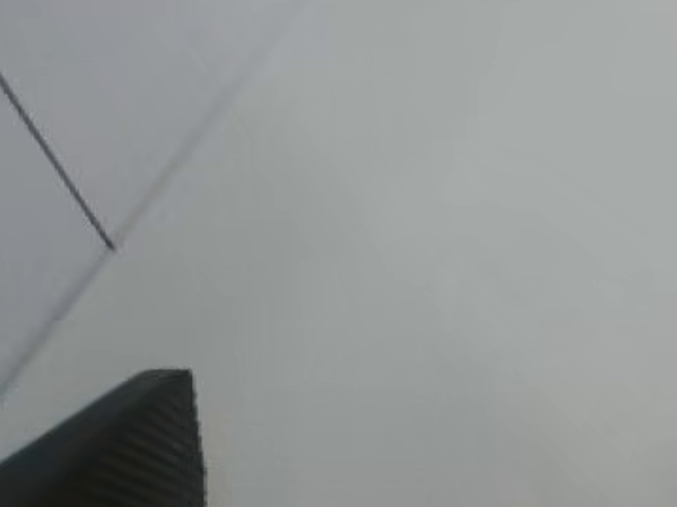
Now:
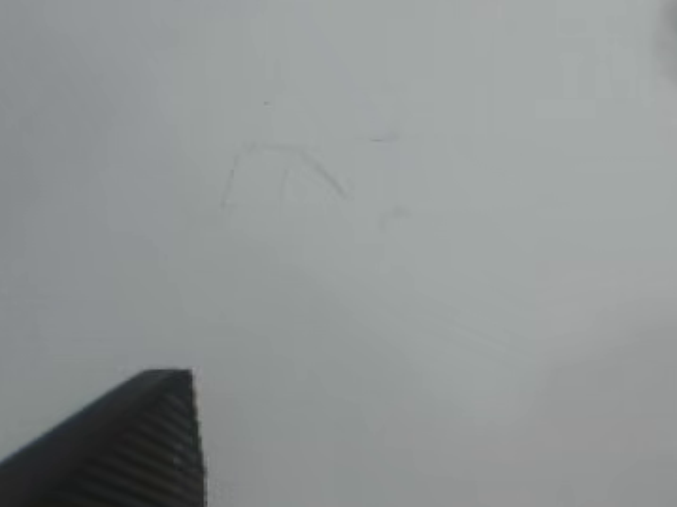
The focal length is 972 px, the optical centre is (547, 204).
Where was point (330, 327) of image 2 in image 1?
[508, 409]
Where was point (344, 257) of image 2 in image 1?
[522, 353]
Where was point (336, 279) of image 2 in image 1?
[515, 371]
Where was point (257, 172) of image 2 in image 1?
[457, 278]
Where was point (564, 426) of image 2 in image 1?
out of view
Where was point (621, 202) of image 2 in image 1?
out of view
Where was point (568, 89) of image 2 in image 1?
out of view
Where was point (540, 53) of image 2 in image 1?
out of view
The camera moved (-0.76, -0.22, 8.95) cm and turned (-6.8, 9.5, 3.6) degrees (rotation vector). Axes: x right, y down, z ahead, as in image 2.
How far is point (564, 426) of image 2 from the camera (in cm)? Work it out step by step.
Same point in image 1: out of view, so can't triangulate
Depth by eye ~ 38.7 cm
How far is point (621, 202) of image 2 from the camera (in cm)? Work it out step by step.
Same point in image 1: out of view, so can't triangulate
Depth by eye ~ 45.3 cm
